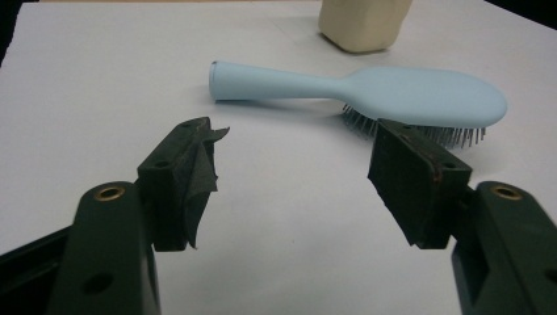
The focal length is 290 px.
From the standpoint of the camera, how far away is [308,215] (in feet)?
0.551

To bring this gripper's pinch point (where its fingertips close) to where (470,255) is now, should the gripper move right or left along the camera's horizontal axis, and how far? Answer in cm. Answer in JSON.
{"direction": "right", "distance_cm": 4.3}

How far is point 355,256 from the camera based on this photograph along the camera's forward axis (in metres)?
0.153

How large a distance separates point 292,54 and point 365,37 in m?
0.086

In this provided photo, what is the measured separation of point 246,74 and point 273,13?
23.7 cm

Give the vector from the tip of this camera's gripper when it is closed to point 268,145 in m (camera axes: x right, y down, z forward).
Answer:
(-0.012, -0.005, 0.100)

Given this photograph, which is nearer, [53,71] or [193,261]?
[193,261]

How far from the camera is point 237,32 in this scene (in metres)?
0.349

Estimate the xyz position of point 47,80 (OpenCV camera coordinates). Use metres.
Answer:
(-0.189, -0.063, 0.232)

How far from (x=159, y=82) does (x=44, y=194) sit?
0.429 ft

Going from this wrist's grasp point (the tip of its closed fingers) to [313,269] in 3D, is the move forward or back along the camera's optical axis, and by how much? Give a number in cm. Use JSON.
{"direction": "forward", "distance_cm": 3.7}

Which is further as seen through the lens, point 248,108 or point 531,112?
point 531,112

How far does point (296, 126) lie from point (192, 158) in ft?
0.482

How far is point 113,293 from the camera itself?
48mm

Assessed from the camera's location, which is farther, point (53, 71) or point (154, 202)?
point (53, 71)

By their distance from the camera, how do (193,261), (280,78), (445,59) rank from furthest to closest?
(445,59), (280,78), (193,261)

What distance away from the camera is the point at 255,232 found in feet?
0.511

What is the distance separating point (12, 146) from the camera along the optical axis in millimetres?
179

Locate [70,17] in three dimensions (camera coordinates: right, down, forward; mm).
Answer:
(-237, -160, 322)

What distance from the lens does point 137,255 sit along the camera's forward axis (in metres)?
0.055

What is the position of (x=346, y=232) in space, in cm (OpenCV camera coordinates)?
(3.8, 4.3, 16.3)

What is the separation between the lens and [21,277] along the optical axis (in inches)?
2.37

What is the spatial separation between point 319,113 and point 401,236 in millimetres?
121

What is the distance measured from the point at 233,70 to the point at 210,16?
20.3 cm

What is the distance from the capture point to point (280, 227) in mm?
160

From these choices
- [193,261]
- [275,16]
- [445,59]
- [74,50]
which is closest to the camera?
[193,261]

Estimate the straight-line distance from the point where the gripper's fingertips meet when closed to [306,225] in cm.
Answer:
7.1
